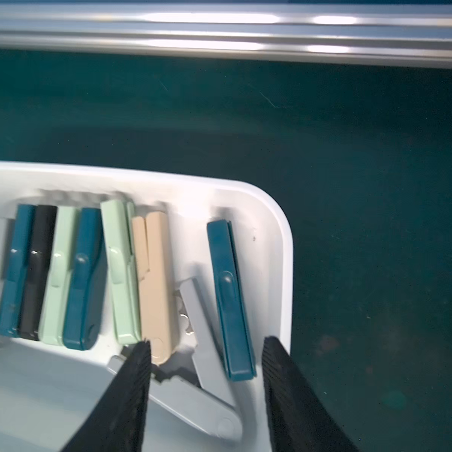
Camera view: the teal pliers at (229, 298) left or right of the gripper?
right
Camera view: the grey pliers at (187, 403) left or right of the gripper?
left
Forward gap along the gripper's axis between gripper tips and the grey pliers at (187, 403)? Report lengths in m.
0.082 metres
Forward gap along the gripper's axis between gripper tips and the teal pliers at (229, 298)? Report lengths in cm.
12.5 centimetres
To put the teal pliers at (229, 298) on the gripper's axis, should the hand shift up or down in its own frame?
down
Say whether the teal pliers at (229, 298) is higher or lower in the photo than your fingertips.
higher
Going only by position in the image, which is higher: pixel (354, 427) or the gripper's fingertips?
the gripper's fingertips
